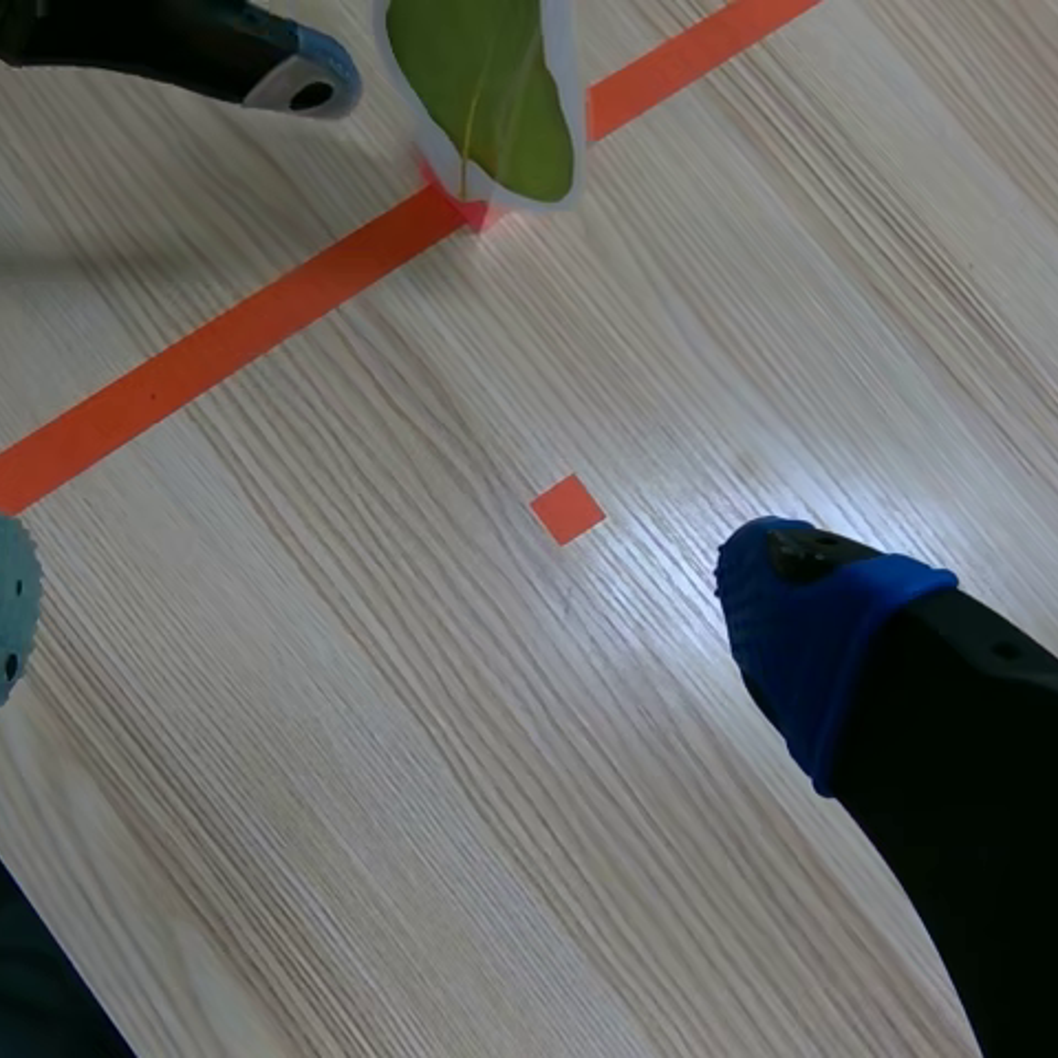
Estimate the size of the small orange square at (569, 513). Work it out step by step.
Real size ≈ 1.9 cm
Edge pixels: (552, 487), (582, 533)
Size in the image = sqrt((582 - 552)^2 + (533 - 487)^2) = 55 px
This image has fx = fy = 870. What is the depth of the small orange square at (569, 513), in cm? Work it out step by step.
Depth = focal length * real size / size in the image = 870 * 1.9 / 55 = 30.1 cm
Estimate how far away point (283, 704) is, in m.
0.28
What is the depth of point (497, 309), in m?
0.32
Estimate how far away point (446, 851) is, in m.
0.28
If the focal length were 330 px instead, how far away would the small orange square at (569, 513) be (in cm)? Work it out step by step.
Depth = focal length * real size / size in the image = 330 * 1.9 / 55 = 11.4 cm
